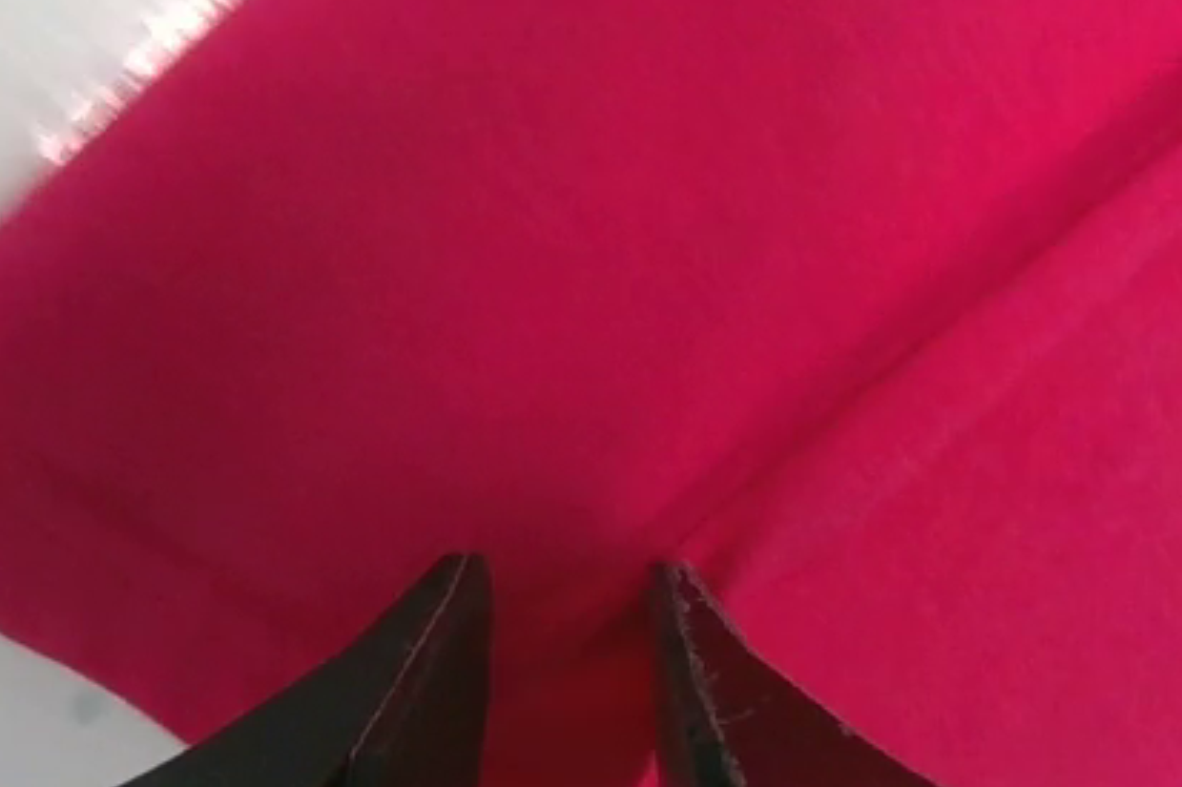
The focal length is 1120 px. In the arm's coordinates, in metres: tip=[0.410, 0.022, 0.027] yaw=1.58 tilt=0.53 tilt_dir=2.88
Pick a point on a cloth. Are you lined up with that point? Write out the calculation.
Cloth: at (905, 161)
Where the gripper would land: (557, 537)
Offset right in the image ≈ 0.047 m
Offset up in the image ≈ 0.053 m
Image right, in the arm's axes = (cos(yaw), sin(yaw)) = (cos(1.58), sin(1.58)) = (-0.009, 1.000)
Image up, in the arm's axes = (-sin(yaw), cos(yaw)) = (-1.000, -0.009)
Move = offset right × image right + offset up × image up = 0.047 × (-0.009, 1.000) + 0.053 × (-1.000, -0.009) = (-0.053, 0.047) m
Target = tip + move = (0.410, 0.022) + (-0.053, 0.047) = (0.357, 0.069) m
Distance to move = √((-0.053)² + 0.047²) = 0.071 m
Lined up (within 0.02 m)? 0.071 ≥ 0.02, so no
